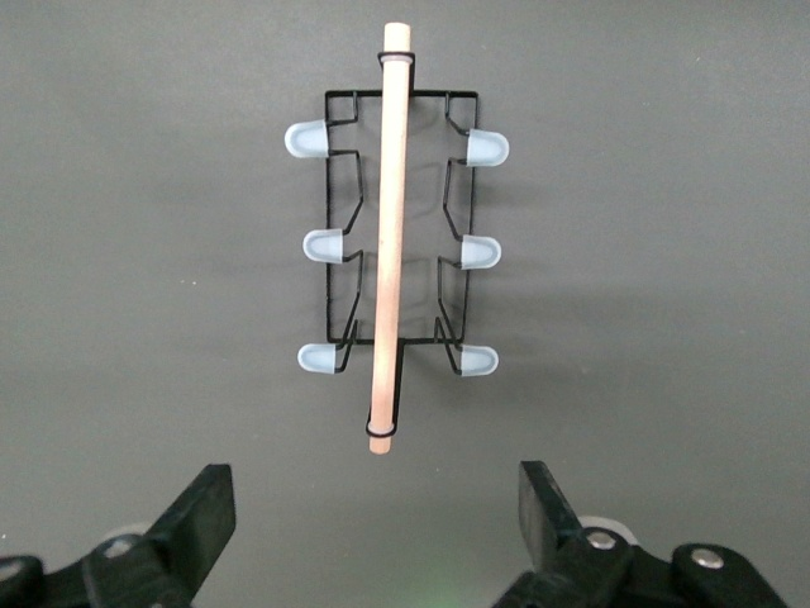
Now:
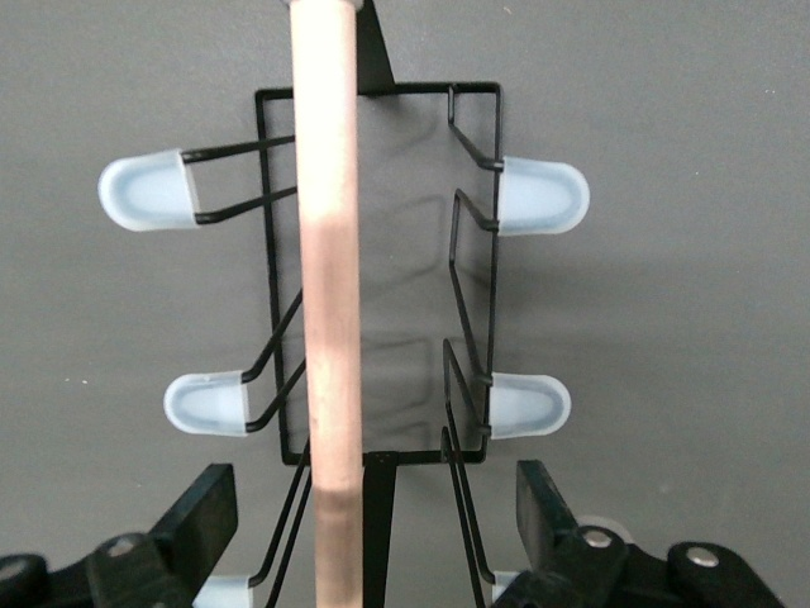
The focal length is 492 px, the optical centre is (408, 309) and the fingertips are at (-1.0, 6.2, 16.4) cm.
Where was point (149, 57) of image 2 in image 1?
[257, 67]
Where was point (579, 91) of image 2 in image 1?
[527, 99]
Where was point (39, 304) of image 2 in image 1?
[169, 227]
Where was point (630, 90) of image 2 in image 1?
[560, 99]
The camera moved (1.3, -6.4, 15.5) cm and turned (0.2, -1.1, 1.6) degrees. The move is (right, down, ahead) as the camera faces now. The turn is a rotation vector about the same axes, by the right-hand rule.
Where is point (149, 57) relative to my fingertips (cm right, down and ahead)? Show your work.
Match in image 1: (257, 67)
Lens distortion: small
Without the rotation = (257, 67) rotated by (-0.2, 1.1, -1.6) degrees = (261, 75)
Disparity in x = 261 - 149 = 112 px
Pixels from centre = 261 - 408 = -147 px
Depth = (focal length × move right - pixels from centre × move ahead) / disparity = (492 × 1.3 - (-147) × 15.5) / 112 = (639.6 - (-2278.5)) / 112 = 2918.1 / 112 = 26.1 cm
Right of the camera ≈ -13.9 cm
Down from the camera ≈ -13.5 cm
From the fingertips = (right, down, depth) - fingertips = (-13.9, -13.5, 26.1) - (-1.0, 6.2, 16.4) = (-12.9, -19.7, 9.7) cm
Is that point where the fingertips would close? no
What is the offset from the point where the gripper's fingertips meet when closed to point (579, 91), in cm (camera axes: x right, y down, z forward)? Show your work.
Match in image 1: (527, 99)
Lens distortion: small
Without the rotation = (527, 99) rotated by (-0.2, 1.1, -1.6) degrees = (531, 97)
Disparity in x = 531 - 579 = -48 px
Pixels from centre = 531 - 408 = 123 px
Depth = (focal length × move right - pixels from centre × move ahead) / disparity = (492 × 1.3 - 123 × 15.5) / (-48) = (639.6 - 1906.5) / (-48) = -1266.9 / (-48) = 26.4 cm
Right of the camera = (x - centre x) × depth / focal length = (579 - 408) × 26.4 / 492 = 9.2 cm
Down from the camera = (y - centre y) × depth / focal length = (91 - 309) × 26.4 / 492 = -11.7 cm
From the fingertips = (right, down, depth) - fingertips = (9.2, -11.7, 26.4) - (-1.0, 6.2, 16.4) = (10.2, -17.9, 10.0) cm
Is that point where the fingertips would close? no
